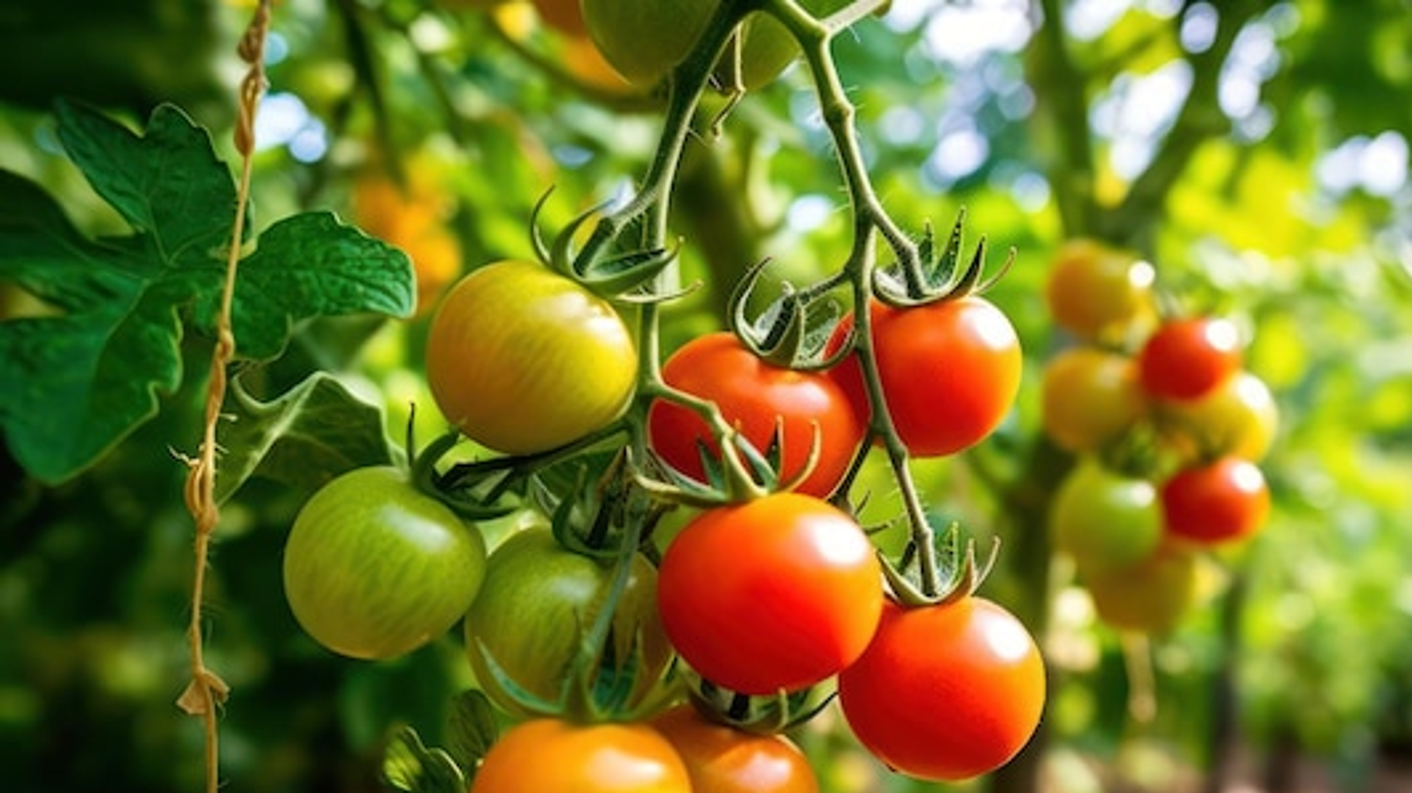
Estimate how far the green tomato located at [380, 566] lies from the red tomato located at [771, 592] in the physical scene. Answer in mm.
It's about 68 mm.
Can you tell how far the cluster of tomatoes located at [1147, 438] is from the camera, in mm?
Roughly 579 mm from the viewpoint.
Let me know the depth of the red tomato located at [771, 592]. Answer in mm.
About 309 mm.
